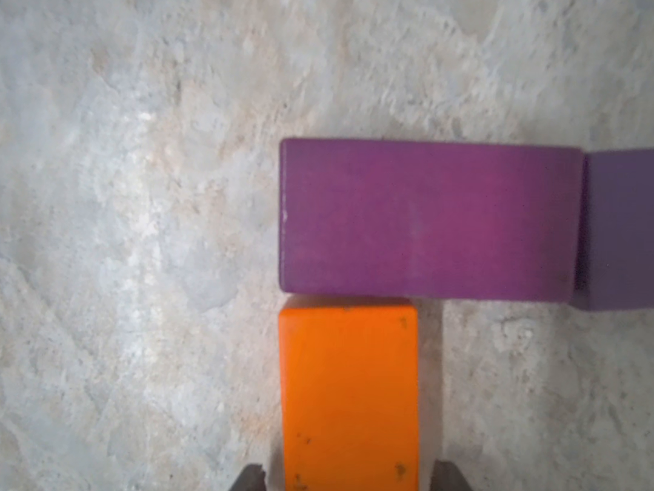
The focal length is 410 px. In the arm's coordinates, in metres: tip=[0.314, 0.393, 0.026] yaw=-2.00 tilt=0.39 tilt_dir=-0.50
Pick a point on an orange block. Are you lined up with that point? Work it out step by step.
Orange block: pixel (348, 428)
Where the gripper would land: (349, 481)
Error right in the image ≈ 0.000 m
Error up in the image ≈ 0.017 m
Image right, in the arm's axes = (cos(yaw), sin(yaw)) = (cos(-2.00), sin(-2.00)) = (-0.416, -0.909)
Image up, in the arm's axes = (-sin(yaw), cos(yaw)) = (0.909, -0.416)
Move = error right × image right + error up × image up = 0.000 × (-0.416, -0.909) + 0.017 × (0.909, -0.416) = (0.015, -0.007) m
New position = tip + move = (0.314, 0.393) + (0.015, -0.007) = (0.329, 0.386) m
Distance to move = √(0.015² + (-0.007)²) = 0.017 m
Lined up (within 0.02 m)? 0.017 < 0.02, so yes
